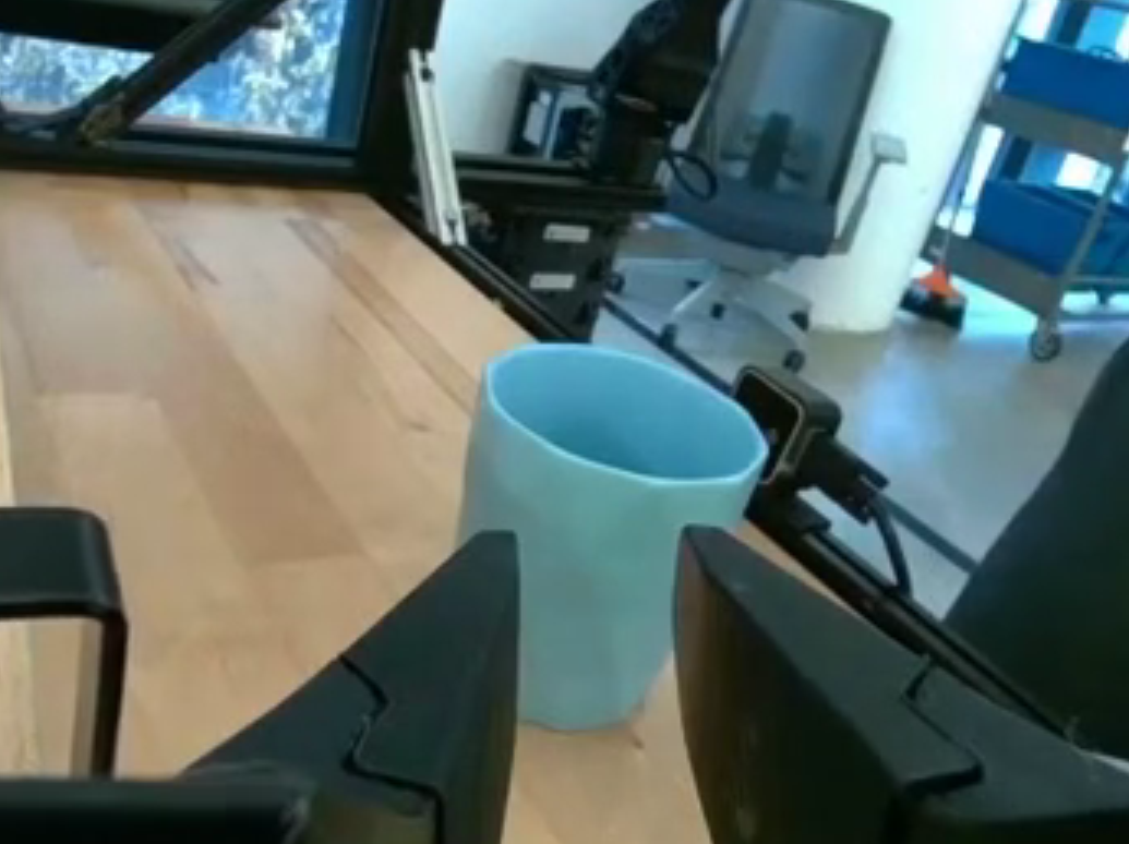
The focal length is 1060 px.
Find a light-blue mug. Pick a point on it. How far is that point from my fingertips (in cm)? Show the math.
Where the fingertips would meet: at (595, 572), depth ≈ 11.0 cm
Light-blue mug: at (564, 489), depth ≈ 29.3 cm
Forward = object depth − fingertip depth = 29.3 − 11.0 = 18.3 cm
Right of the fingertips ≈ 0.9 cm
Down from the fingertips ≈ 0.9 cm
Total distance = √(forward² + right² + down²) = √(18.3² + 0.9² + 0.9²) = 18.3 cm
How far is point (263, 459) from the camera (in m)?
0.43
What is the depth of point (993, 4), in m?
2.87
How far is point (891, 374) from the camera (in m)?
3.07
